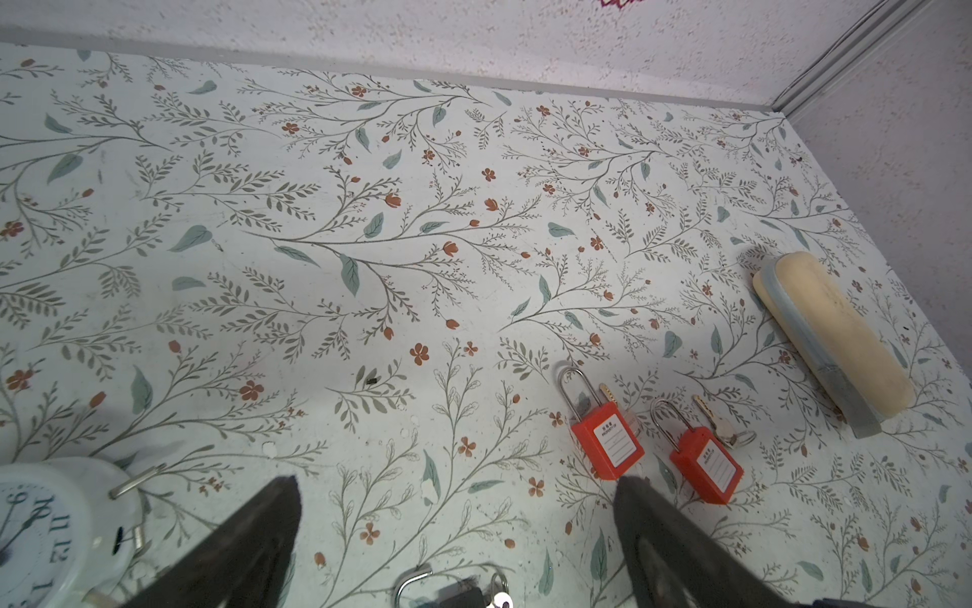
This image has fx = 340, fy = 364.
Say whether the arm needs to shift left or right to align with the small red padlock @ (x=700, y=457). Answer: right
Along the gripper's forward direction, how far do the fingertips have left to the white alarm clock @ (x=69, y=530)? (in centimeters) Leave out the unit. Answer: 4.6
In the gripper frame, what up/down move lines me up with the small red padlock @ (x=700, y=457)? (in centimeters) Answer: down by 15.5
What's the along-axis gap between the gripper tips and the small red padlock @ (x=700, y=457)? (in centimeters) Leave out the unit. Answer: 14.0
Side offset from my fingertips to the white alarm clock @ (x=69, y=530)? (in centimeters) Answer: left by 19.7
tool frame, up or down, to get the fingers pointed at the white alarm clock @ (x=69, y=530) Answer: down
